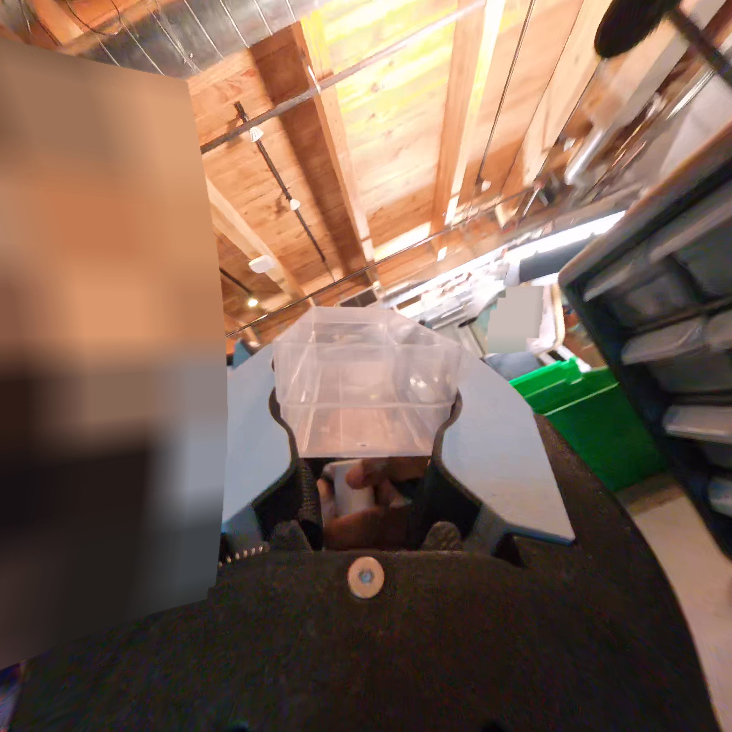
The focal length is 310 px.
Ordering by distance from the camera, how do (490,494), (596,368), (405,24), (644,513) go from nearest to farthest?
(490,494) → (644,513) → (596,368) → (405,24)

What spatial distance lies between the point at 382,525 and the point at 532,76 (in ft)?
15.235

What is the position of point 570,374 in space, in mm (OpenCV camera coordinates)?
(463, 19, 695)

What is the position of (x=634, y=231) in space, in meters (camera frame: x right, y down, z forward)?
(0.131, -0.066, 0.150)

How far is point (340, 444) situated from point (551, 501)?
0.064 metres

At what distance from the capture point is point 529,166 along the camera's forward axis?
414.7 centimetres

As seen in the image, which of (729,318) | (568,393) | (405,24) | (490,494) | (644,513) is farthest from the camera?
(405,24)

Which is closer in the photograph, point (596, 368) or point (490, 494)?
point (490, 494)

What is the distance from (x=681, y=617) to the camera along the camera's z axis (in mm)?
49

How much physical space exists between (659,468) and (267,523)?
0.426 m

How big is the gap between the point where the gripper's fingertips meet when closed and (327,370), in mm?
45

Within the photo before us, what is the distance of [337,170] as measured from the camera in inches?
116.55

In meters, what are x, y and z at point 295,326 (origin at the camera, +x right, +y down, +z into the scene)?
(-0.035, -0.019, 0.151)

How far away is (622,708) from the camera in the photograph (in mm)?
38

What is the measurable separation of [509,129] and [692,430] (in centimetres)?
493.4

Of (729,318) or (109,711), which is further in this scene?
(729,318)

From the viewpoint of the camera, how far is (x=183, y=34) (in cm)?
127.3

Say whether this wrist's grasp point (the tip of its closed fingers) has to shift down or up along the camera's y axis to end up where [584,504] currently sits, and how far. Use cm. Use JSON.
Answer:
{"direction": "down", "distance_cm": 3.8}

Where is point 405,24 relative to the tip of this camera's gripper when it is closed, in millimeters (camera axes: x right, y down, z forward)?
(292, -2540, 2150)

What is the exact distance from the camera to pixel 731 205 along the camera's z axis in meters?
0.109

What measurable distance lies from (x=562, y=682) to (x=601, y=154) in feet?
19.530

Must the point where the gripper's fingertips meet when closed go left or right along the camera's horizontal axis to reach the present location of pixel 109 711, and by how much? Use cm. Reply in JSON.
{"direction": "left", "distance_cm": 3.1}

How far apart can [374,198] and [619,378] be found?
4226mm

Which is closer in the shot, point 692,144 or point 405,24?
point 405,24

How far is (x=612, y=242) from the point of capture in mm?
165

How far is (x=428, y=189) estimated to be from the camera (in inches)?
164.17

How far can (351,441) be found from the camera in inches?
4.20
